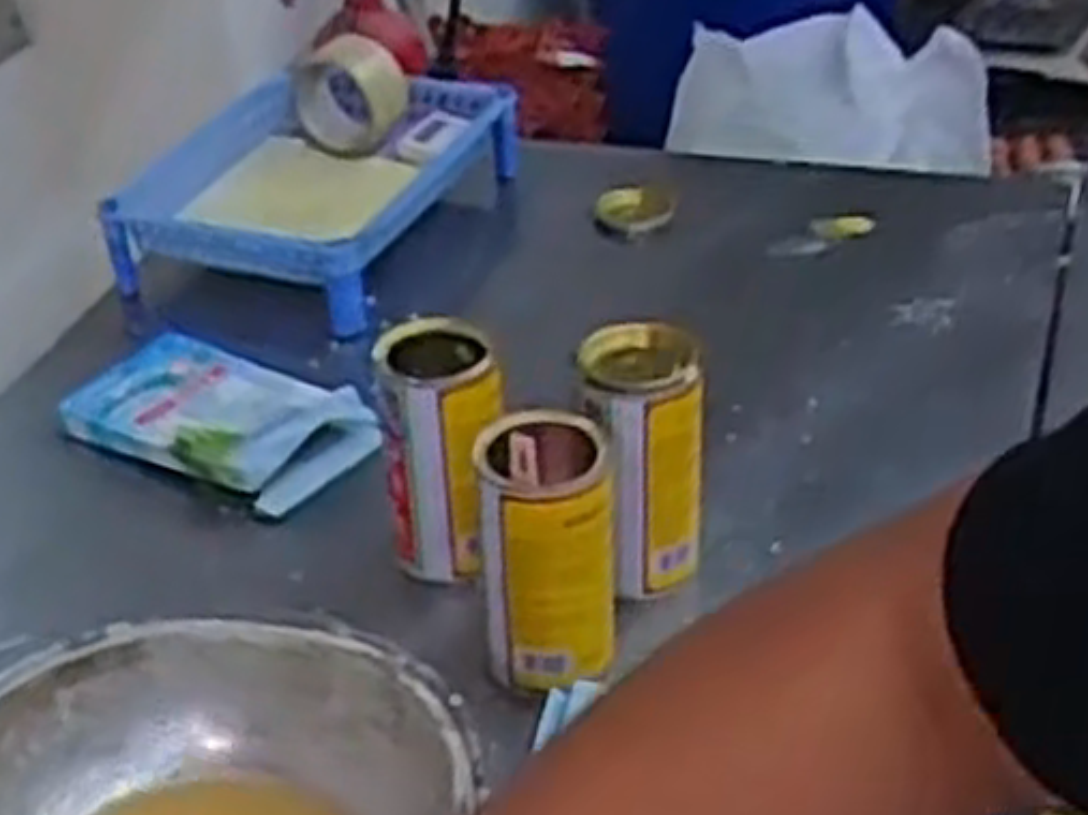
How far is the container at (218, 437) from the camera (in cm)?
114.4
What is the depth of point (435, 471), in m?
0.947
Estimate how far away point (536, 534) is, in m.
0.867
